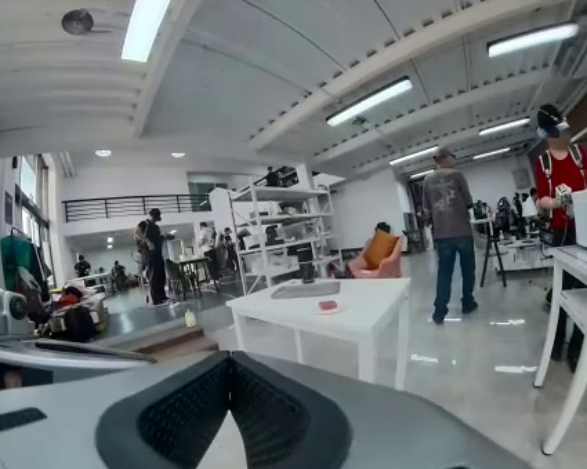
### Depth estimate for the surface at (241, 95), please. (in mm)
2302 mm

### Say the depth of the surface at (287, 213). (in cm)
324.1 cm

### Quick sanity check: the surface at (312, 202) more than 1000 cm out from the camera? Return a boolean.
false

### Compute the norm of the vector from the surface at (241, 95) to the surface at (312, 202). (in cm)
267.9 cm

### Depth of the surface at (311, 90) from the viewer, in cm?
254.9 cm

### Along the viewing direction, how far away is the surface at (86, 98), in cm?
127.1 cm

